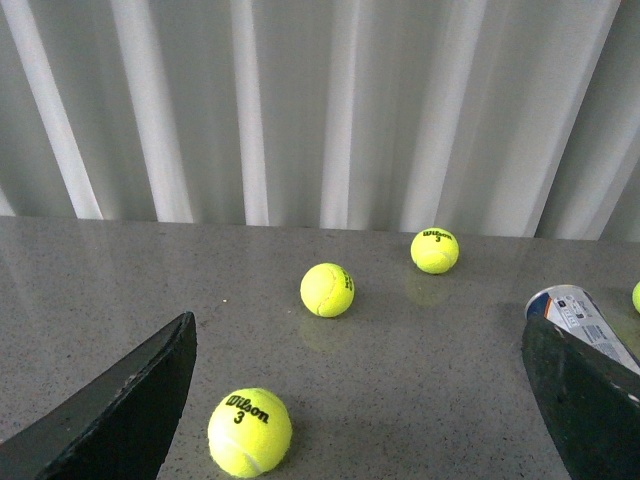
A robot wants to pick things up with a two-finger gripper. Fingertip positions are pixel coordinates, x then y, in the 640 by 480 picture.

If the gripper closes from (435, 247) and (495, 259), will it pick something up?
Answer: No

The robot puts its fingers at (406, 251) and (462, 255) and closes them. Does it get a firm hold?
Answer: Yes

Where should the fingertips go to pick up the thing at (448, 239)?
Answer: [[404, 247], [464, 260]]

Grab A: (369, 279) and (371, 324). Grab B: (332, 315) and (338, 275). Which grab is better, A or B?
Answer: B

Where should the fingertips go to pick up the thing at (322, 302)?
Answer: [[294, 296], [360, 293]]

